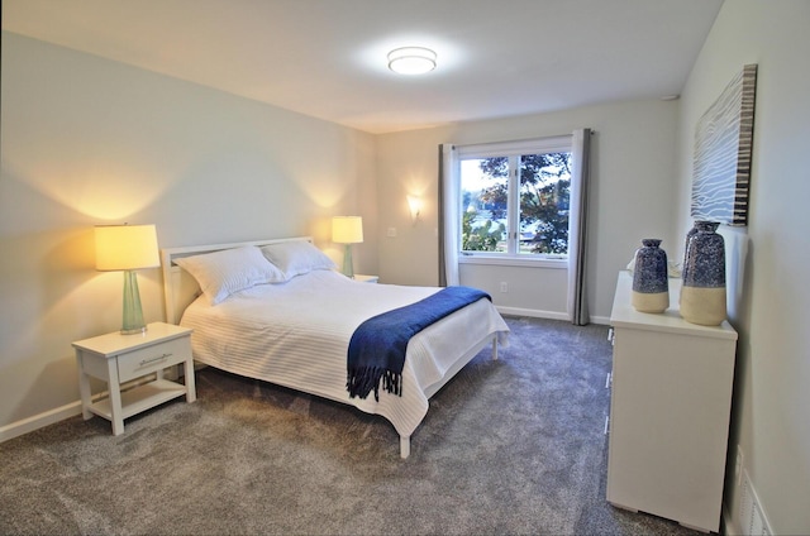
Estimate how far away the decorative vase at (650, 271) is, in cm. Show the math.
Endpoints: (650, 238), (650, 313)
Actual size: about 32.5 cm
Apparent size = 313 - 238 = 75 px
Focal length: about 440 px
Depth = focal length * actual size / apparent size = 440 * 32.5 / 75 = 190.7 cm
